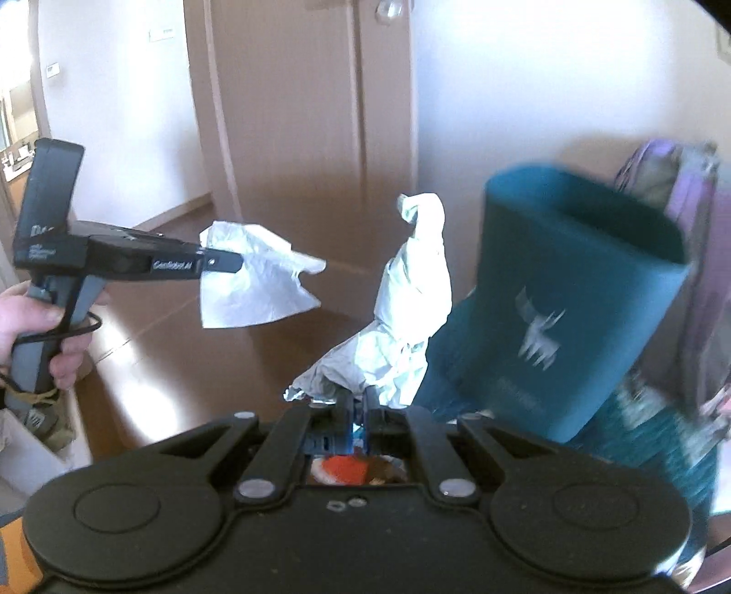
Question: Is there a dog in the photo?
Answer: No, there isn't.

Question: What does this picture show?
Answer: An indoor scene with a brown door, where a black gripper is in the foreground near a crumpled white wad and a teal bin, while a hand at the left holds another gripper device with a white sheet at its tip.

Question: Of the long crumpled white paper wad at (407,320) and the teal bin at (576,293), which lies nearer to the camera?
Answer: long crumpled white paper wad

